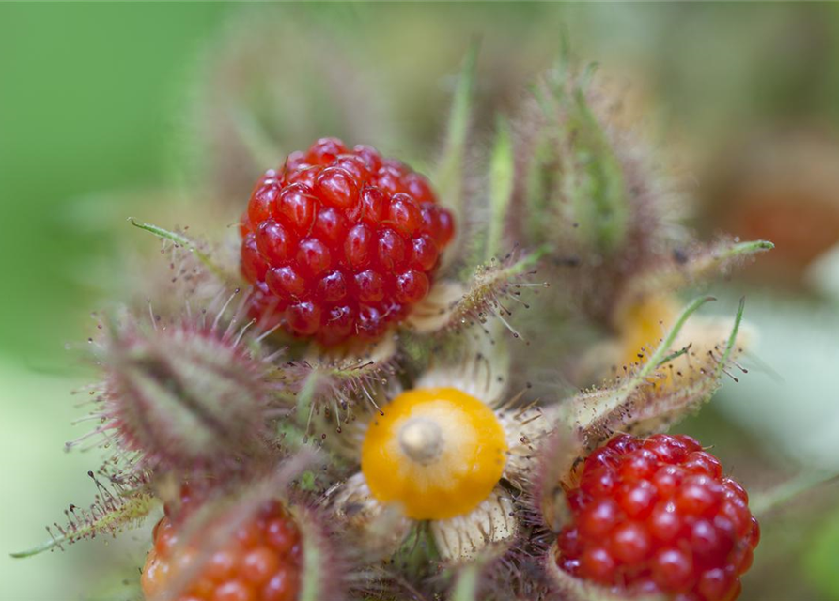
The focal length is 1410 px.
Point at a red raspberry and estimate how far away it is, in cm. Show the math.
Location: (340, 241)
Edge pixels: (252, 283), (434, 198)
Apparent size = √((434 − 252)² + (283 − 198)²) = 201 px
Physical size ≈ 1.2 cm
Distance from the camera = focal length × physical size / apparent size = 1410 × 1.2 / 201 = 8.4 cm
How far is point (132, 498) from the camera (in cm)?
8.1
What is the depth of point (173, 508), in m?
0.079
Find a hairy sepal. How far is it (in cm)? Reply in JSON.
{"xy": [100, 515], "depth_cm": 8.1}
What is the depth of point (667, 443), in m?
0.081
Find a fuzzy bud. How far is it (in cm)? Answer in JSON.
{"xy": [184, 399], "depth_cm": 7.6}
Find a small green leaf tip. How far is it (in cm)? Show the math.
Location: (457, 139)
Edge pixels: (455, 218), (473, 41)
Apparent size = √((473 − 455)² + (218 − 41)²) = 178 px
Physical size ≈ 1.2 cm
Distance from the camera = focal length × physical size / apparent size = 1410 × 1.2 / 178 = 9.5 cm
